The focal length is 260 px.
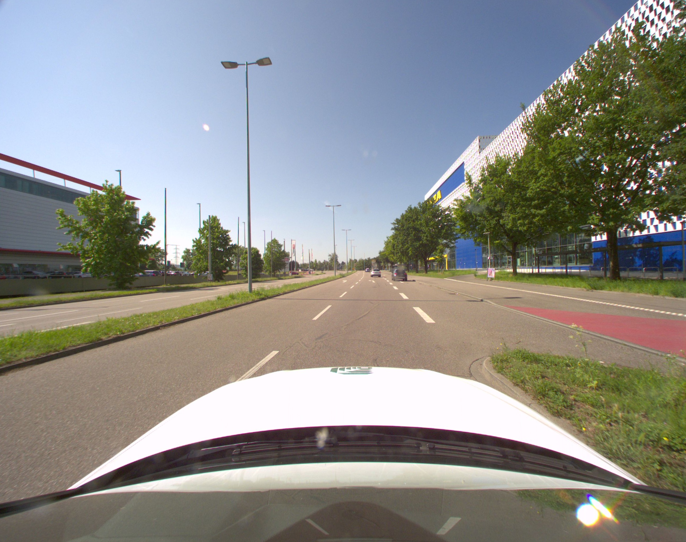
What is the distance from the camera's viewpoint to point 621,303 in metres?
9.25

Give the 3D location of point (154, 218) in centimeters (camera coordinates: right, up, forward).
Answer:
(-1998, 515, 2651)

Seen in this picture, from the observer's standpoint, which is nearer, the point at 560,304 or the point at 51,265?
the point at 560,304

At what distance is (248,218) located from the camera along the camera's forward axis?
13237 millimetres

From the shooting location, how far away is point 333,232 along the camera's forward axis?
42.9 meters

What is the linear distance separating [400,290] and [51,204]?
319 feet

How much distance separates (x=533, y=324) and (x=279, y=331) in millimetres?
6758

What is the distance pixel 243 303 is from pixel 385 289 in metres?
10.5

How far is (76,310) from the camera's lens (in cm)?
1202

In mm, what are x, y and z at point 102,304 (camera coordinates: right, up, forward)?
(-13373, -1906, 14015)

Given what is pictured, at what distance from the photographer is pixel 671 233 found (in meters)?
24.8

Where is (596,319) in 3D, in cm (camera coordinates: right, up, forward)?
(698, -139, 722)

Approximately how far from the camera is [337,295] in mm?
14505

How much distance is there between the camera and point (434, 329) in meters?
6.56

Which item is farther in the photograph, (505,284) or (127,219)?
(127,219)

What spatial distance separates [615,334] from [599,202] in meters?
15.8

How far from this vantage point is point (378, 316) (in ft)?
27.4

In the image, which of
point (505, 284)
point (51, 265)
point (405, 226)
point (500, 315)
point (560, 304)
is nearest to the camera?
point (500, 315)

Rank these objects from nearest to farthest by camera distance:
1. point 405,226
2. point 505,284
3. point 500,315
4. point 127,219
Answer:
point 500,315 < point 505,284 < point 127,219 < point 405,226

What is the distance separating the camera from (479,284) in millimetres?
20780

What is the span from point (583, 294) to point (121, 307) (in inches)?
858

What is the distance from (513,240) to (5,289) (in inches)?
1874

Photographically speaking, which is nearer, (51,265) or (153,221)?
(153,221)
